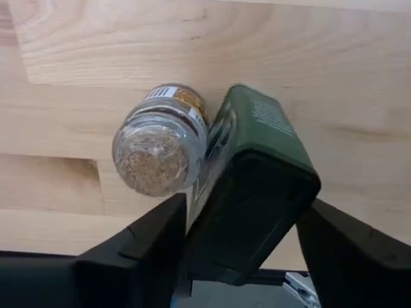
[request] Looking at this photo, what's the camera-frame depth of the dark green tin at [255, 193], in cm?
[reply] 8.9
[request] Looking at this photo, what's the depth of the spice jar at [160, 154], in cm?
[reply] 10.9
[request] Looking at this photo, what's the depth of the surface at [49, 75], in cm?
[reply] 15.7
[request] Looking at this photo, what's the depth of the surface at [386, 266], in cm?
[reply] 5.5
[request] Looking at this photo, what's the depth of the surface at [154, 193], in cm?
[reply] 11.8
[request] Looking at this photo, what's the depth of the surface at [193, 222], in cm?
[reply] 10.0
